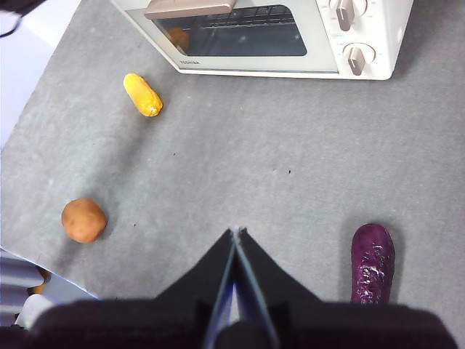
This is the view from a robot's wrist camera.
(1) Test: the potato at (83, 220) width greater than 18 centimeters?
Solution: no
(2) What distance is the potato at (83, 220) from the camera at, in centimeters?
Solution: 54.0
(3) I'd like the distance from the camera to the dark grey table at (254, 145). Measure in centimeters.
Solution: 50.6
